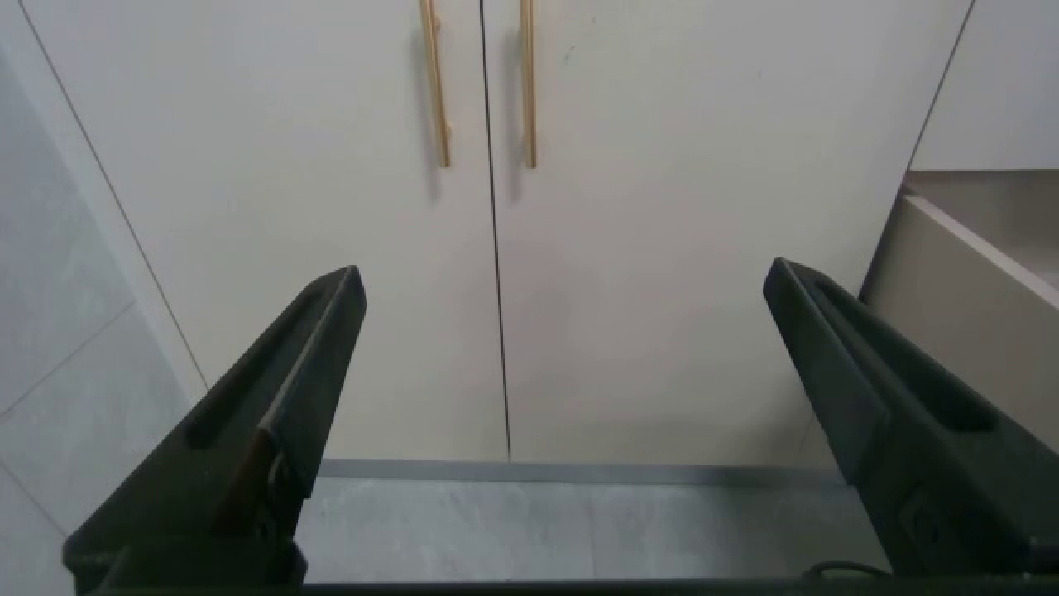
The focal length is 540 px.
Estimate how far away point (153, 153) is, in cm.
54.1
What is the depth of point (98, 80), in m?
0.50
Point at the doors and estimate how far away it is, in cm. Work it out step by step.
Pixel: (662, 199)
Opposite edges: (498, 228), (880, 233)
Span in pixels = sqrt((880 - 498)^2 + (233 - 228)^2) = 382 px
Actual span: about 40.1 cm
Distance = focal length * actual span / span in pixels = 540 * 40.1 / 382 = 56.7 cm
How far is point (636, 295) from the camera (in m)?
0.62
